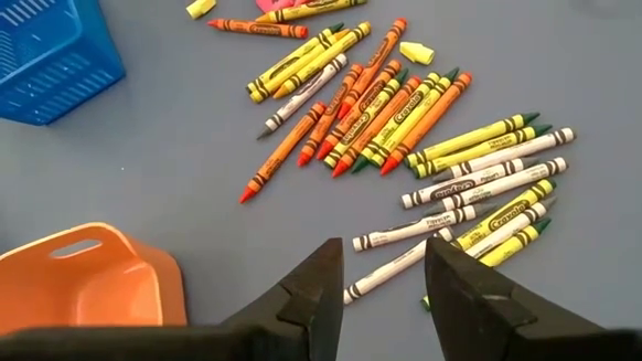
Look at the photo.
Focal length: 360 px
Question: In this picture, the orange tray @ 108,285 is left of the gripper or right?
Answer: left

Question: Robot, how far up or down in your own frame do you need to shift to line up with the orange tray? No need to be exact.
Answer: Target offset 9 cm down.

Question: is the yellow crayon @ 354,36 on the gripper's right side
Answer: no

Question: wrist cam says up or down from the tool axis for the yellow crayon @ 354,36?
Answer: Up, in the camera frame.

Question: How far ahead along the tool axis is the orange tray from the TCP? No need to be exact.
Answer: 12 cm forward.

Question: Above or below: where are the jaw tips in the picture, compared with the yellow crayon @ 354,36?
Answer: In the picture, the jaw tips are below the yellow crayon @ 354,36.

